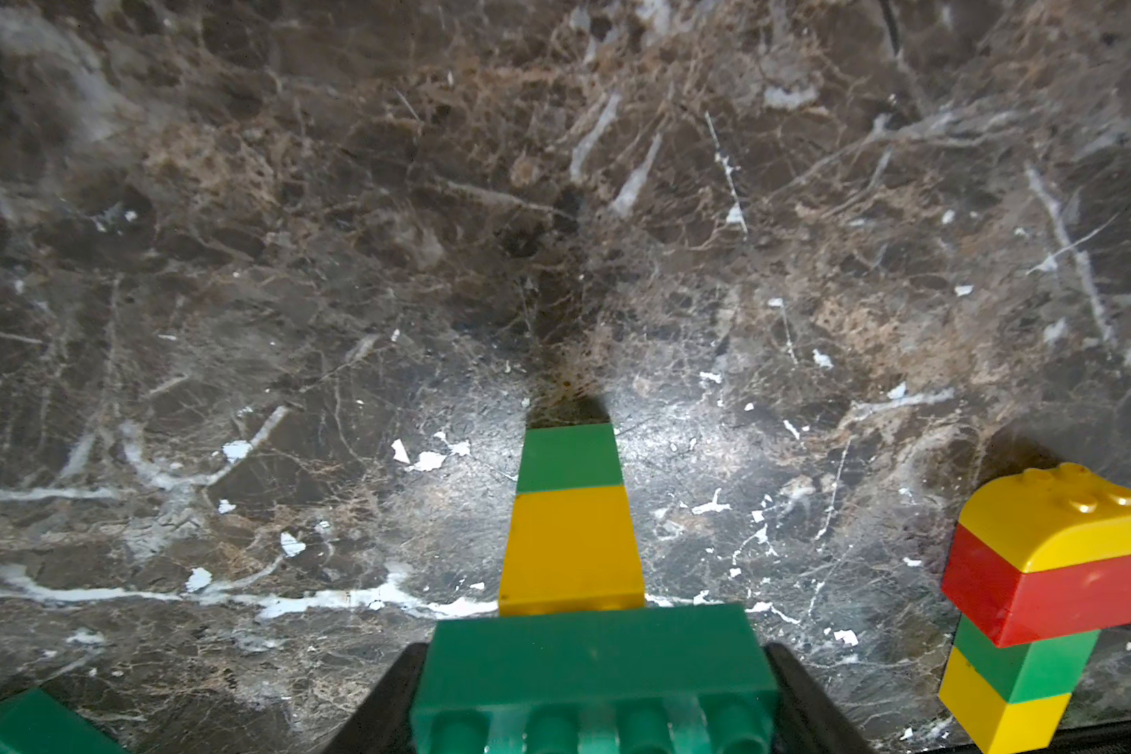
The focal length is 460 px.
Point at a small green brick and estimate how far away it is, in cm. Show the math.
Location: (572, 456)
Edge pixels: (521, 462), (618, 453)
Apparent size = sqrt((618 - 521)^2 + (462 - 453)^2) = 97 px
Actual size: about 3.1 cm
Distance = focal length * actual size / apparent size = 460 * 3.1 / 97 = 14.7 cm
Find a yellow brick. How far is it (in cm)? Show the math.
Location: (572, 568)
Edge pixels: (505, 555), (636, 546)
Apparent size = sqrt((636 - 505)^2 + (555 - 546)^2) = 131 px
Actual size: about 3.2 cm
Distance = focal length * actual size / apparent size = 460 * 3.2 / 131 = 11.2 cm
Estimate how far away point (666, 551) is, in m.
0.194
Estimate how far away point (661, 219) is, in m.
0.143
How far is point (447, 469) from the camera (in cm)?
16.8
